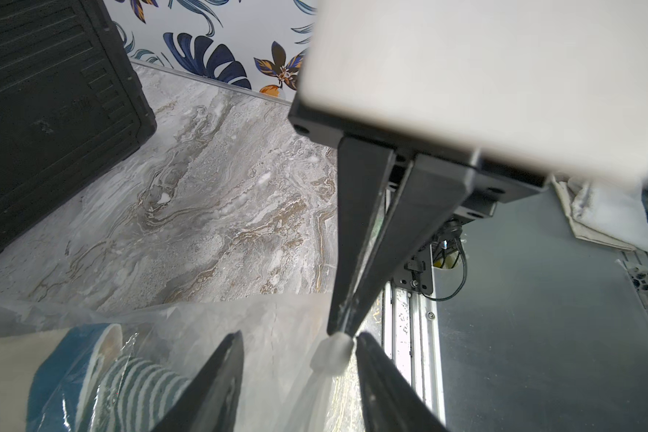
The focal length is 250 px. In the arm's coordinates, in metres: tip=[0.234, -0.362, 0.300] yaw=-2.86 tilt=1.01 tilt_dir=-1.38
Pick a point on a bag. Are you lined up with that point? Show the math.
Bag: pixel (331, 353)
Spot straight below the gripper: (274, 361)
Error right in the picture ~ 0.013 m
Error up in the picture ~ -0.002 m
Picture right, in the arm's axes = (cos(yaw), sin(yaw)) = (cos(-2.86), sin(-2.86)) = (-0.961, -0.278)
Picture up, in the arm's axes = (-sin(yaw), cos(yaw)) = (0.278, -0.961)
Move = error right * picture right + error up * picture up = 0.013 * (-0.961, -0.278) + (-0.002) * (0.278, -0.961) = (-0.013, -0.002) m
Goal = tip + move = (0.234, -0.362) + (-0.013, -0.002) = (0.221, -0.364) m
Length of the move = sqrt((-0.013)**2 + (-0.002)**2) = 0.013 m
Lined up (within 0.02 m)? 0.013 < 0.02, so yes
